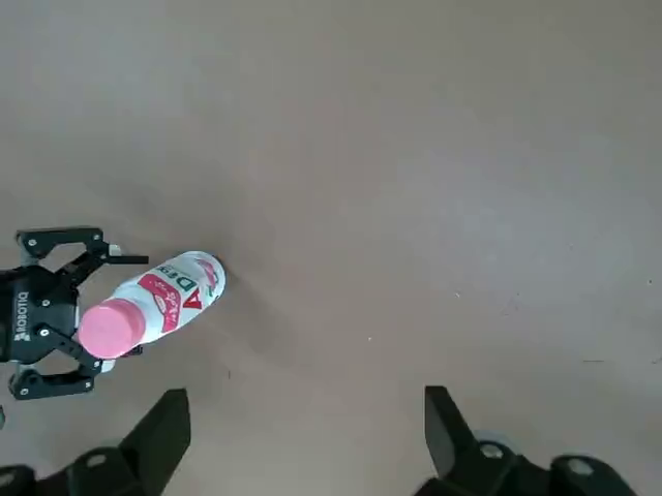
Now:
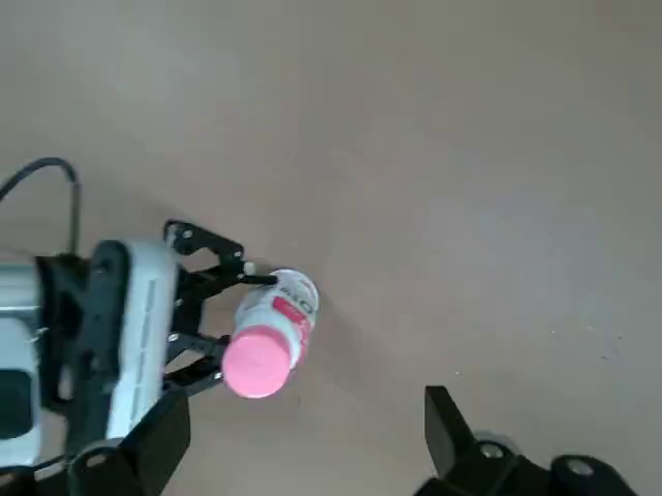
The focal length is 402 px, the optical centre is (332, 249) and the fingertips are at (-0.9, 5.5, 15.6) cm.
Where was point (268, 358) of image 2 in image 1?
[112, 324]
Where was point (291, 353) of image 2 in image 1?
[143, 321]
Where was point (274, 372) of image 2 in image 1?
[120, 336]
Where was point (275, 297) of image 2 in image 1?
[146, 274]
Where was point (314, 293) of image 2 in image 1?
[218, 270]
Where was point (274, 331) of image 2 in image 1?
[126, 302]
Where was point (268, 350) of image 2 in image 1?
[112, 318]
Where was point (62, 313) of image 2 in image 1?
out of view
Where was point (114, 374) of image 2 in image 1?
out of view
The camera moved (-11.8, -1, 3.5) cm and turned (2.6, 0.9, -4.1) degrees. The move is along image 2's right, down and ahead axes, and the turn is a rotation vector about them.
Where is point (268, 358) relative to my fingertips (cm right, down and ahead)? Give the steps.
In image 1: (112, 324)
Lens distortion: small
Without the rotation = (112, 324) rotated by (-2.6, -0.9, 4.1) degrees = (96, 327)
Disparity in x = 96 - 268 = -172 px
Pixels from centre = 96 - 332 = -236 px
Depth = (focal length * move right - pixels from centre * move ahead) / disparity = (402 * (-11.8) - (-236) * 3.5) / (-172) = (-4743.6 - (-826)) / (-172) = -3917.6 / (-172) = 22.8 cm
Right of the camera = (x - centre x) * depth / focal length = (268 - 332) * 22.8 / 402 = -3.6 cm
Down from the camera = (y - centre y) * depth / focal length = (358 - 249) * 22.8 / 402 = 6.2 cm
From the fingertips = (right, down, depth) - fingertips = (-3.6, 6.2, 22.8) - (-0.9, 5.5, 15.6) = (-2.7, 0.7, 7.2) cm
Between the fingers? no
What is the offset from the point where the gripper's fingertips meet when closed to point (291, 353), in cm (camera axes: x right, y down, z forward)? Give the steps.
In image 1: (143, 321)
Lens distortion: small
Without the rotation = (143, 321) rotated by (-2.6, -0.9, 4.1) degrees = (128, 326)
Disparity in x = 128 - 291 = -163 px
Pixels from centre = 128 - 332 = -204 px
Depth = (focal length * move right - pixels from centre * move ahead) / disparity = (402 * (-11.8) - (-204) * 3.5) / (-163) = (-4743.6 - (-714)) / (-163) = -4029.6 / (-163) = 24.7 cm
Right of the camera = (x - centre x) * depth / focal length = (291 - 332) * 24.7 / 402 = -2.5 cm
Down from the camera = (y - centre y) * depth / focal length = (353 - 249) * 24.7 / 402 = 6.4 cm
From the fingertips = (right, down, depth) - fingertips = (-2.5, 6.4, 24.7) - (-0.9, 5.5, 15.6) = (-1.6, 0.9, 9.1) cm
Between the fingers? no
